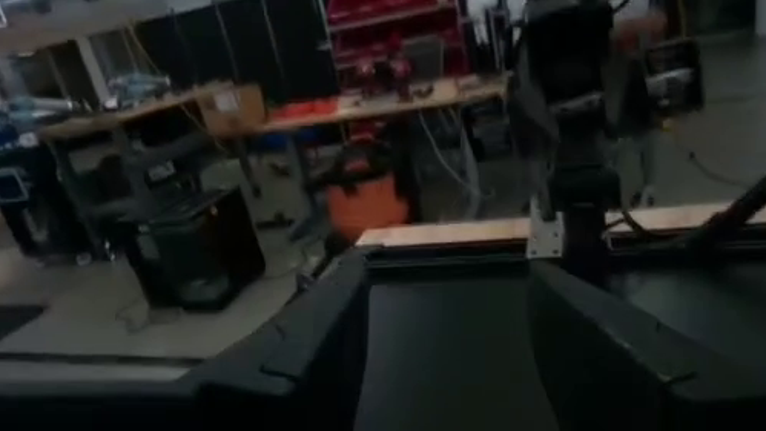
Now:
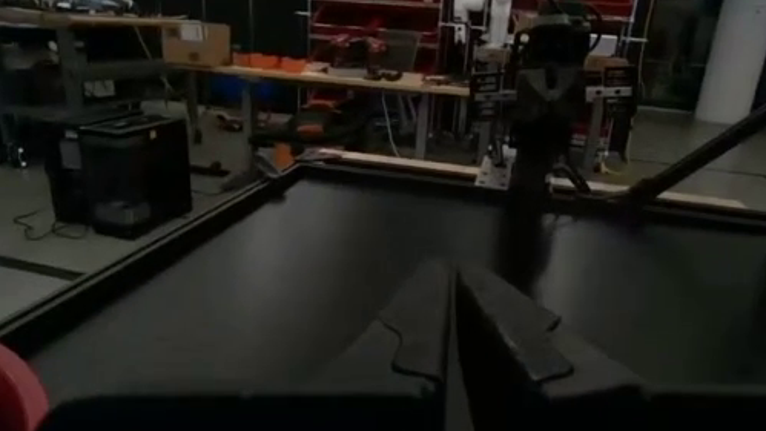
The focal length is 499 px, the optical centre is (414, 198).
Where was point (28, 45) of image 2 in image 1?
[91, 144]
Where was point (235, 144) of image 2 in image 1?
[292, 191]
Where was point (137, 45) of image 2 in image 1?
[184, 115]
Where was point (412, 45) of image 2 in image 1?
[437, 50]
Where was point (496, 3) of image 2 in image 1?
out of view
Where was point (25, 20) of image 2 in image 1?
[82, 130]
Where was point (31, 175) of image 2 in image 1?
[120, 269]
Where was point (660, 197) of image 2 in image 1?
[740, 226]
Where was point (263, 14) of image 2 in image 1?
[288, 58]
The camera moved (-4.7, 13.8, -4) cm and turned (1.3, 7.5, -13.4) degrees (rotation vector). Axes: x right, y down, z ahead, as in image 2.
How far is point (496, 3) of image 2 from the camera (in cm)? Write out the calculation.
In image 1: out of view, so can't triangulate
Depth by eye: about 218.3 cm
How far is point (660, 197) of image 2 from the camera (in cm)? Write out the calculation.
In image 1: (740, 226)
Lens distortion: small
Corrected for the turn = (740, 226) rotated by (-1.3, -7.5, 13.4) degrees = (640, 297)
Parallax in y = 297 - 197 = 100 px
Pixels from centre = 297 - 198 = 99 px
Depth = (focal length * move down - pixels from centre * move ahead) / parallax = (499 * 13.8 - 99 * (-4)) / 100 = (6886.2 - (-396)) / 100 = 7282.2 / 100 = 72.8 cm
